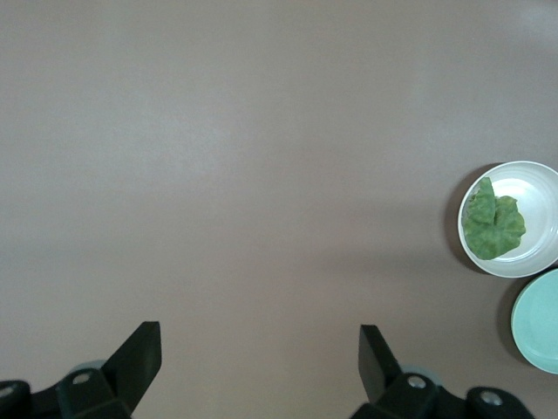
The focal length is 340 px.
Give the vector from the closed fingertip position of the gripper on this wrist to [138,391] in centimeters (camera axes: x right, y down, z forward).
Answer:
(-4.5, 0.6, -3.5)

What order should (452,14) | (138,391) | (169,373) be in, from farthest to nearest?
(169,373)
(452,14)
(138,391)

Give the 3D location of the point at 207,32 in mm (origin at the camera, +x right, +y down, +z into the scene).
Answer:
(-123, -298, 554)

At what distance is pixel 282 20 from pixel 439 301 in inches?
21.88

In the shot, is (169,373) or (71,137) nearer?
(71,137)

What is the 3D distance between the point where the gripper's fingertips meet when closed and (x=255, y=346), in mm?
493

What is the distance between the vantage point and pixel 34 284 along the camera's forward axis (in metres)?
0.61

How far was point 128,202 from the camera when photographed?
1.939 feet

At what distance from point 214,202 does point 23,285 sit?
38.7 centimetres

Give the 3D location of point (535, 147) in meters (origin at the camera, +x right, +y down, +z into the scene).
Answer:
(0.433, -0.111, 0.570)

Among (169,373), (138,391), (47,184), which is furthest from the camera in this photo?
(169,373)

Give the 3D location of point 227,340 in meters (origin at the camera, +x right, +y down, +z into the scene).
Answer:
(-0.099, 0.234, 0.620)

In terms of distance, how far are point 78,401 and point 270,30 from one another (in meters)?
0.58

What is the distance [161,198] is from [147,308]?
0.670 ft

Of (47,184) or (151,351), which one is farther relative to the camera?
(47,184)

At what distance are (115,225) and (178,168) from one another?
0.15 m

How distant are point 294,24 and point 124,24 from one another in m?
0.28

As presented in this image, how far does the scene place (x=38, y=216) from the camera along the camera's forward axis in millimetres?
596

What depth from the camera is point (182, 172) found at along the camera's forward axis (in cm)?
58.3

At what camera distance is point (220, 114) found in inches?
22.47

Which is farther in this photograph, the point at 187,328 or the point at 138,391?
the point at 187,328

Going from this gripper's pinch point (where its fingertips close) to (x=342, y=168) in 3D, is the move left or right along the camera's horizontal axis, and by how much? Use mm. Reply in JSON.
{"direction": "right", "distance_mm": 114}

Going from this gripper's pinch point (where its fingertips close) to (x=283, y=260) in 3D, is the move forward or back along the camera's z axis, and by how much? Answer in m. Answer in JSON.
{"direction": "forward", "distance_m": 0.436}

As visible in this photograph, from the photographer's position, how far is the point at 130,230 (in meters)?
0.60

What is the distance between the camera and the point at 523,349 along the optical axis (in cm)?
59.6

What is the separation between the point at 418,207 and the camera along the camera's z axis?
0.59m

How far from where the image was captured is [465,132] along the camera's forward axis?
56.9 centimetres
